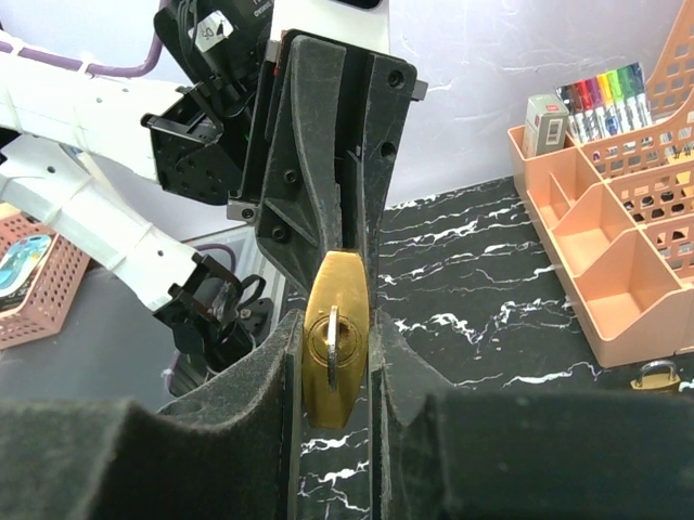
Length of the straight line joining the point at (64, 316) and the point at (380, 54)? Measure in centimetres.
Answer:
Looks like 78.3 cm.
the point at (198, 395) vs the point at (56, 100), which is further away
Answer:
The point at (56, 100) sits farther back.
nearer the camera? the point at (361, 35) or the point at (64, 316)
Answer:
The point at (361, 35) is the nearer one.
